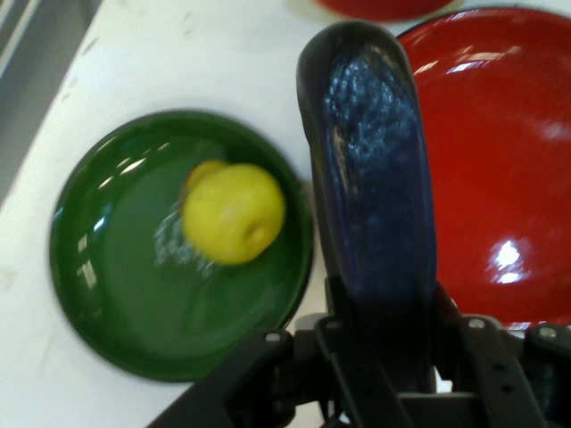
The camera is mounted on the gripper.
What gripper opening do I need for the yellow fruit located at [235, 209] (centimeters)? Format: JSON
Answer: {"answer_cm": 7.1}
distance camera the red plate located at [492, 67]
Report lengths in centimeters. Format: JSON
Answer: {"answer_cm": 42.5}
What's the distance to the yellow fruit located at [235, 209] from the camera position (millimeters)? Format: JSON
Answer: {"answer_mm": 391}
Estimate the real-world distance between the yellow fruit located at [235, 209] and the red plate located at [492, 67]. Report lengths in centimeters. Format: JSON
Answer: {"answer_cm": 23.0}
